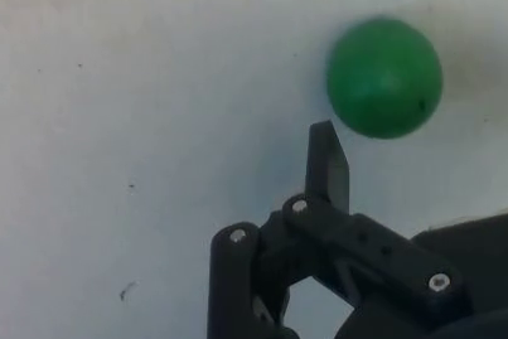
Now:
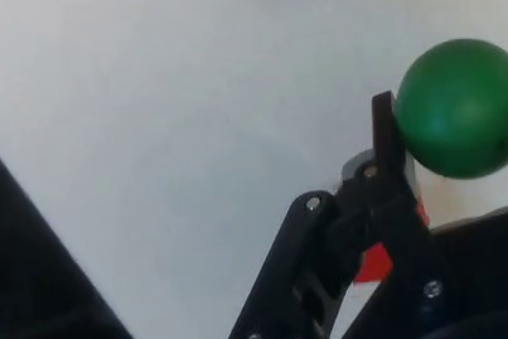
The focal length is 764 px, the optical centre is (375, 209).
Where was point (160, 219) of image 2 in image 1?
out of view
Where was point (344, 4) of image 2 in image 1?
out of view
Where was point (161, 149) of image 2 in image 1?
out of view
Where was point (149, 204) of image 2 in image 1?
out of view
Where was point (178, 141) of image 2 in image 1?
out of view
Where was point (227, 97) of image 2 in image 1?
out of view
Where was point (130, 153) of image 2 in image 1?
out of view
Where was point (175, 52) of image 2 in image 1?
out of view
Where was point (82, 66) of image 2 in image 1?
out of view
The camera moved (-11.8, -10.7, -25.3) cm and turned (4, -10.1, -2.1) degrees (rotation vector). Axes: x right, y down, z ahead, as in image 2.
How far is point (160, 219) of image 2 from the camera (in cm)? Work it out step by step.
Same point in image 1: out of view, so can't triangulate
Depth by eye ~ 54.3 cm
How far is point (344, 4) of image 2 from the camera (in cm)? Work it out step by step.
Same point in image 1: out of view, so can't triangulate
Depth by eye ~ 42.6 cm
